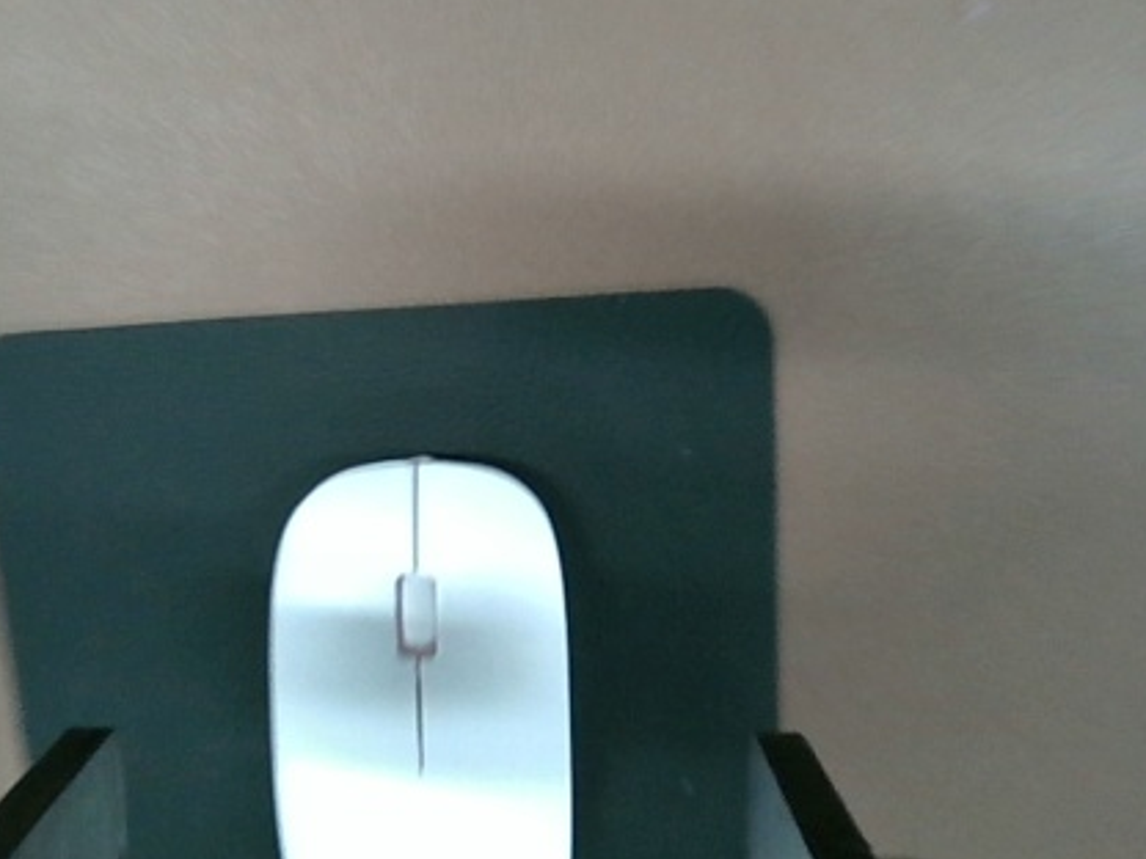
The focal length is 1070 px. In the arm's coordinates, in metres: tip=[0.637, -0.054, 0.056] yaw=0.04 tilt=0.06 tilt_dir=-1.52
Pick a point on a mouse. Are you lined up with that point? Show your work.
Mouse: at (417, 623)
Spot straight below the gripper: (445, 702)
Offset right in the picture ≈ -0.004 m
Offset up in the picture ≈ 0.015 m
Picture right, in the arm's axes = (cos(yaw), sin(yaw)) = (cos(0.04), sin(0.04)) = (0.999, 0.040)
Picture up, in the arm's axes = (-sin(yaw), cos(yaw)) = (-0.040, 0.999)
Move = offset right · picture right + offset up · picture up = -0.004 · (0.999, 0.040) + 0.015 · (-0.040, 0.999) = (-0.005, 0.015) m
Goal = tip + move = (0.637, -0.054) + (-0.005, 0.015) = (0.632, -0.039) m
Distance to move = √((-0.005)² + 0.015²) = 0.016 m
Lined up (within 0.02 m)? 0.016 < 0.02, so yes
